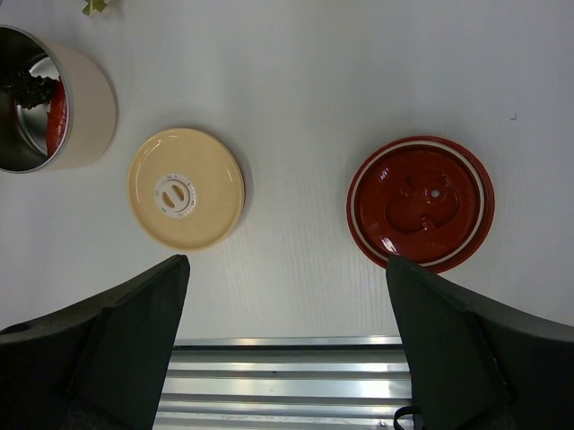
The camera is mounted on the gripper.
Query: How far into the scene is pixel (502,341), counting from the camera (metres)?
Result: ~0.069 m.
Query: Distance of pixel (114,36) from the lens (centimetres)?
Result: ~31.8 cm.
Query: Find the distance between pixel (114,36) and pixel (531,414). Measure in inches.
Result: ~15.2 in.
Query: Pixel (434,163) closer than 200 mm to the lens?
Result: No.
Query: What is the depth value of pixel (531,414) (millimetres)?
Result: ~64 mm.
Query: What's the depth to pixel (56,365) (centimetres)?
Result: ~6.6 cm.
